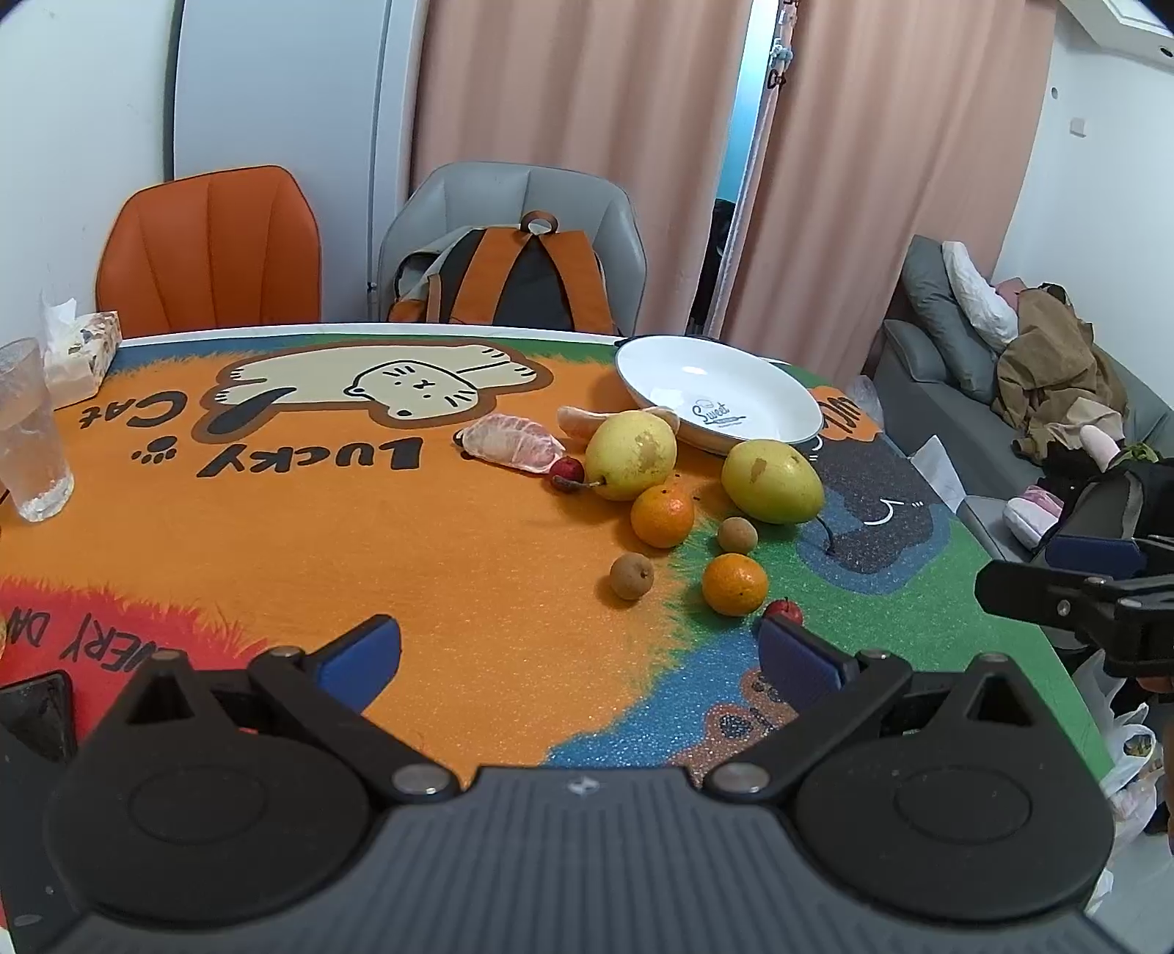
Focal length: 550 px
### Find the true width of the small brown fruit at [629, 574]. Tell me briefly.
It measures about 2.6 centimetres.

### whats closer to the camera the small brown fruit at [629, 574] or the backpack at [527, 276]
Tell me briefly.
The small brown fruit sits closer.

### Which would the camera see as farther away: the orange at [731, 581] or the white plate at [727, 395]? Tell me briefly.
The white plate is the farther one.

